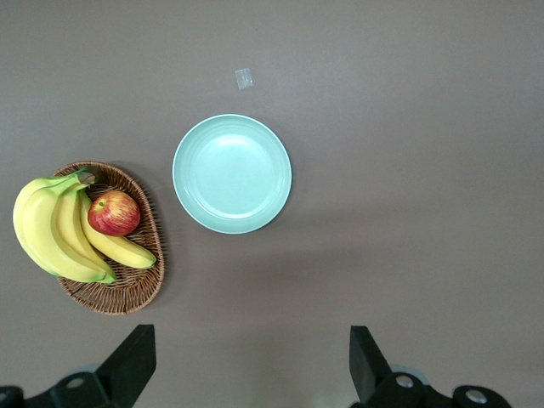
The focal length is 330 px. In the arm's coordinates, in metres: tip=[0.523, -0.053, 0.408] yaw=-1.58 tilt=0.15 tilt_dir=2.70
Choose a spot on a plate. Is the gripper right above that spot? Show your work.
Plate: at (231, 174)
Going straight down, the gripper lands at: (283, 192)
Offset right in the picture ~ -0.087 m
Offset up in the picture ~ 0.029 m
Picture right, in the arm's axes = (cos(yaw), sin(yaw)) = (cos(-1.58), sin(-1.58)) = (-0.009, -1.000)
Picture up, in the arm's axes = (-sin(yaw), cos(yaw)) = (1.000, -0.009)
Move = offset right * picture right + offset up * picture up = -0.087 * (-0.009, -1.000) + 0.029 * (1.000, -0.009) = (0.030, 0.087) m
New position = tip + move = (0.523, -0.053) + (0.030, 0.087) = (0.553, 0.034) m
Distance to move = sqrt(0.030**2 + 0.087**2) = 0.092 m
Lined up (within 0.02 m)? 0.092 >= 0.02, so no
